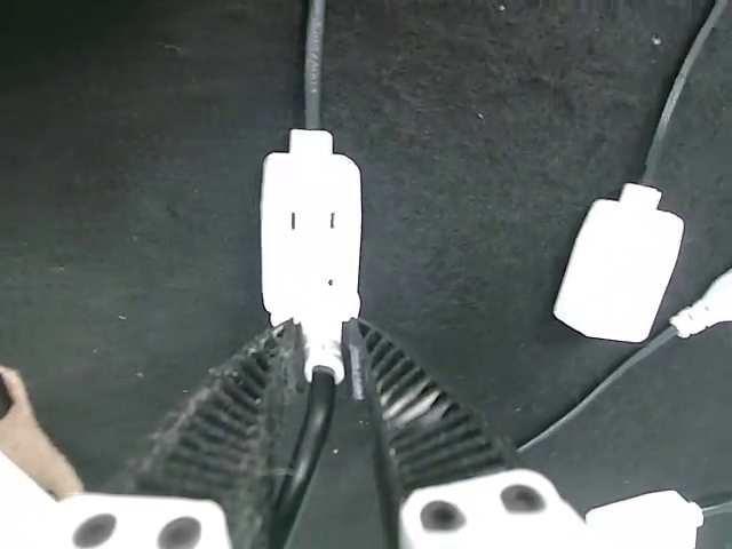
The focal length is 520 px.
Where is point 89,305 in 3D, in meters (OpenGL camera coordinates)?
(-0.088, -0.013, -0.171)

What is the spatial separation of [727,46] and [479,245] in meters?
0.112

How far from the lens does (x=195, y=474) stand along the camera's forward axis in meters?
0.084

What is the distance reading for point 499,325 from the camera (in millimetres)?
207

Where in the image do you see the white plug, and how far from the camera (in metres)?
(324, 357), 0.131 metres

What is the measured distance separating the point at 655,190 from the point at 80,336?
20.8 centimetres

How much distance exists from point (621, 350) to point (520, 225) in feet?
0.263

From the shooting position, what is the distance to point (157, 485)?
0.080 m

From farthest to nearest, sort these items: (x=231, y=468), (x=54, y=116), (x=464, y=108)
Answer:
(x=464, y=108)
(x=54, y=116)
(x=231, y=468)

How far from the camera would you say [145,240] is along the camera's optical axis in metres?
0.167

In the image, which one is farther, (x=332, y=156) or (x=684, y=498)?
(x=684, y=498)

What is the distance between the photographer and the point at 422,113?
170mm

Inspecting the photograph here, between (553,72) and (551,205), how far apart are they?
46mm

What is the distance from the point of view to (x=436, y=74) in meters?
0.166

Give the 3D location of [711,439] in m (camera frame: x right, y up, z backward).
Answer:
(0.175, -0.086, -0.258)

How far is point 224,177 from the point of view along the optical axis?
16.5 cm

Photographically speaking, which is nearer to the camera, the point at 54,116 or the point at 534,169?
the point at 54,116

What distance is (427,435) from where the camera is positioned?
93mm
